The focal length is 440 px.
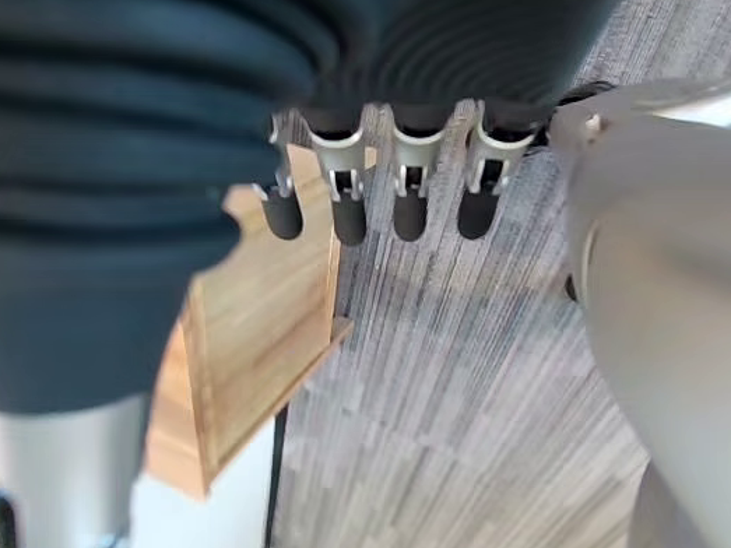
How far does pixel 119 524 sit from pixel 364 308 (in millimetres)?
732

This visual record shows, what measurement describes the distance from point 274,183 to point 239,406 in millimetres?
427

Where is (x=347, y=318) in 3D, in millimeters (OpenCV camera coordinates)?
(-34, 83, 820)

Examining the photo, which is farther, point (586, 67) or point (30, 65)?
point (586, 67)

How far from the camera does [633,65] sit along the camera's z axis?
489 millimetres

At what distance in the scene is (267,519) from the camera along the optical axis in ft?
4.110

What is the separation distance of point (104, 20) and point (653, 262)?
0.114 m

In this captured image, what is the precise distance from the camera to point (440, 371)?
79.7 cm

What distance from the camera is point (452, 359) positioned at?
0.777 m

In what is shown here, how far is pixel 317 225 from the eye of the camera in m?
0.554

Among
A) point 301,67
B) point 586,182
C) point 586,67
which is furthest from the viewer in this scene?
point 586,67

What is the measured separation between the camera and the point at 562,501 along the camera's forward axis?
82.5cm

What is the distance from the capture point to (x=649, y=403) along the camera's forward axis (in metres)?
0.101

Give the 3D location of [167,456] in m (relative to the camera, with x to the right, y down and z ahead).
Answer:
(-0.231, 0.213, 0.500)

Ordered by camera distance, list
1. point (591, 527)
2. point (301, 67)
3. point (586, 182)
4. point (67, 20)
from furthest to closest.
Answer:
point (591, 527) > point (586, 182) > point (301, 67) > point (67, 20)

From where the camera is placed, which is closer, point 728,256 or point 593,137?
point 728,256

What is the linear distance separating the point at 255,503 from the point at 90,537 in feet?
4.152

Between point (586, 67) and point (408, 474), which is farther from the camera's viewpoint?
point (408, 474)

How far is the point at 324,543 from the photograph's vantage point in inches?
47.12

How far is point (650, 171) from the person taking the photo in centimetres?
13.0

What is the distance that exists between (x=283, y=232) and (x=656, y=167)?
0.132 m

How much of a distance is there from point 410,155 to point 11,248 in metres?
0.132

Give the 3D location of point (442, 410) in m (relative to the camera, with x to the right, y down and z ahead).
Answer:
(0.149, 0.264, 0.834)
